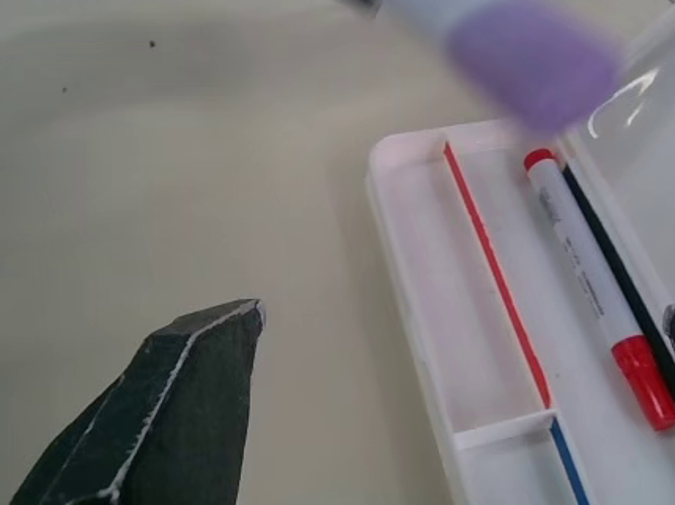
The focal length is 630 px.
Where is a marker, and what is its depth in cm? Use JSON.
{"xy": [631, 346], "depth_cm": 22.3}
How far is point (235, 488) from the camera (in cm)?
8.7
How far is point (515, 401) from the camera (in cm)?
22.5
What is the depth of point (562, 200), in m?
0.26
